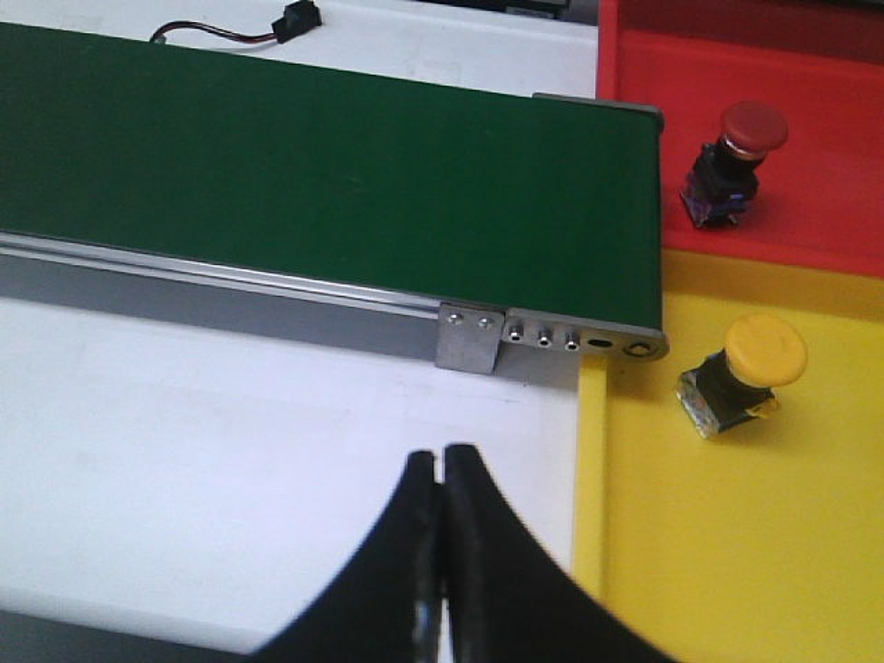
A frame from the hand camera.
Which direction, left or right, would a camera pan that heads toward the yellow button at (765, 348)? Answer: right
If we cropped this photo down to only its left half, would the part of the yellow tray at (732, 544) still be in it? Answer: no
